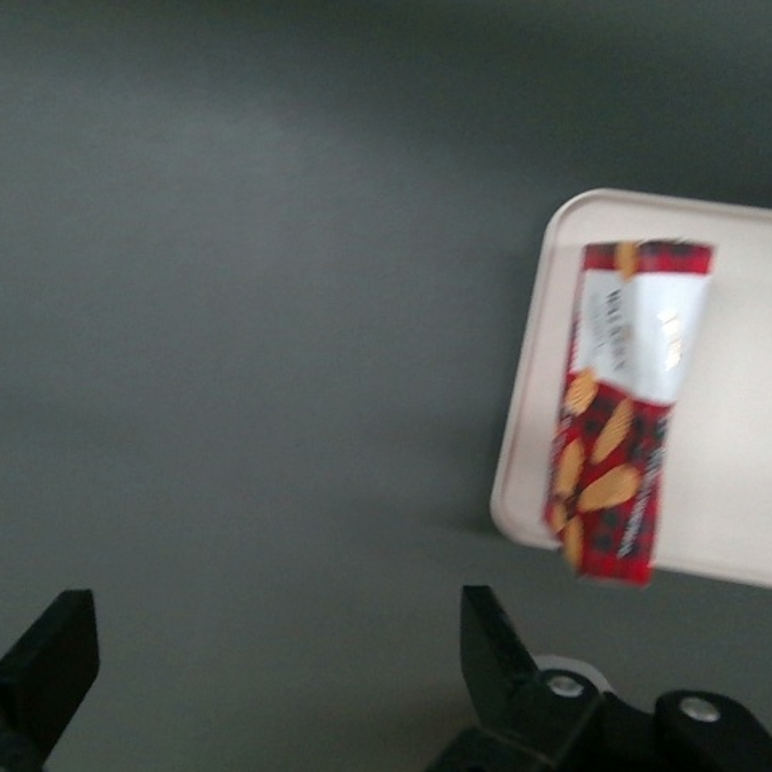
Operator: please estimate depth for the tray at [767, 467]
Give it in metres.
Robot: 0.456 metres.
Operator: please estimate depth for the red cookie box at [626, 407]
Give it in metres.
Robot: 0.365 metres.
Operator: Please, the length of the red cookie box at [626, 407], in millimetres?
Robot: 205 millimetres.
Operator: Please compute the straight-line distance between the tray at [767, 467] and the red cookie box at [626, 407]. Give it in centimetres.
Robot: 18.0 centimetres.
